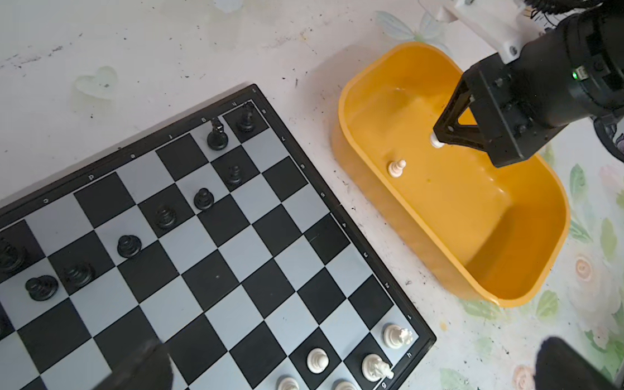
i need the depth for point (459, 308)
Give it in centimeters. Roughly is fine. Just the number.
37
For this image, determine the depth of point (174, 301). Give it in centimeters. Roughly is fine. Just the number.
31
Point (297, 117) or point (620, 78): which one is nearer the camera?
point (620, 78)
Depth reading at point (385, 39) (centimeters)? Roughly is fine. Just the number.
46
